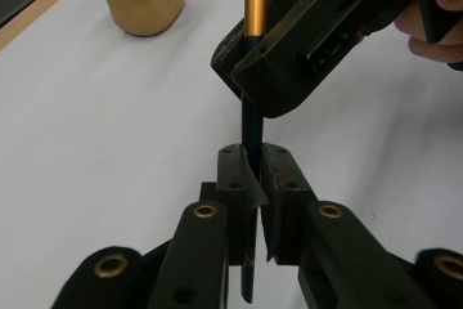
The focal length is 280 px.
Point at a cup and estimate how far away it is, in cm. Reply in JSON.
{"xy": [144, 16], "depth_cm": 27.9}
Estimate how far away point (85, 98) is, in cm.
27.1
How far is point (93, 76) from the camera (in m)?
0.287
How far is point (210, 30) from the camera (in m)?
0.290
